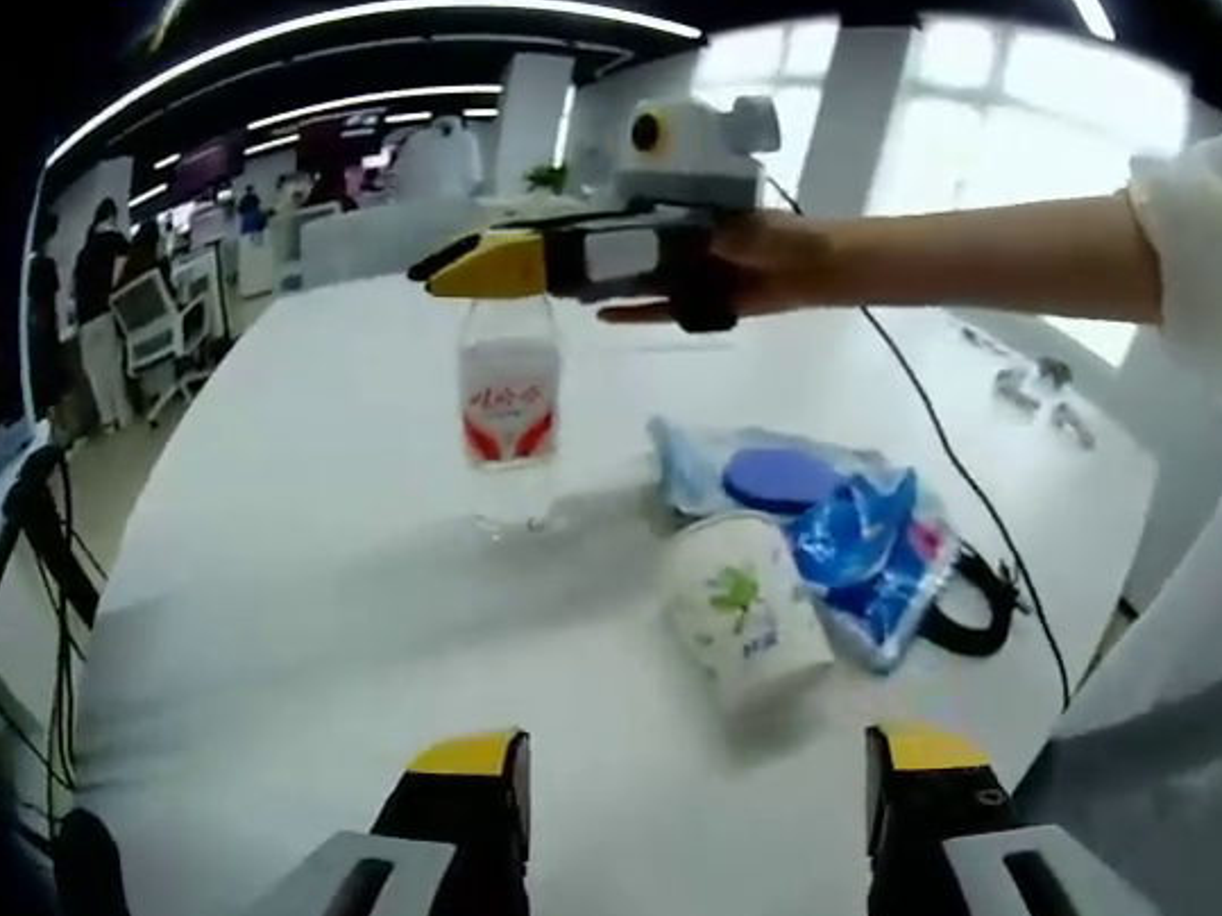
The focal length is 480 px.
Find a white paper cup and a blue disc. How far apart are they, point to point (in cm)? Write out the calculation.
White paper cup: pixel (737, 606), depth ≈ 20.3 cm
Blue disc: pixel (767, 479), depth ≈ 35.8 cm
Gap in the image plane ≈ 8.2 cm
Depth gap = 35.8 − 20.3 = 15.5 cm
Straight-line distance = √(gap in the image plane² + depth gap²) = √(8.2² + 15.5²) = 17.5 cm
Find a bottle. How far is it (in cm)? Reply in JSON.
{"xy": [511, 361], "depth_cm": 20.3}
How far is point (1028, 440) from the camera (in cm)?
64.8
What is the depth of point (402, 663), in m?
0.206
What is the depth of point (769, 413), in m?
0.483
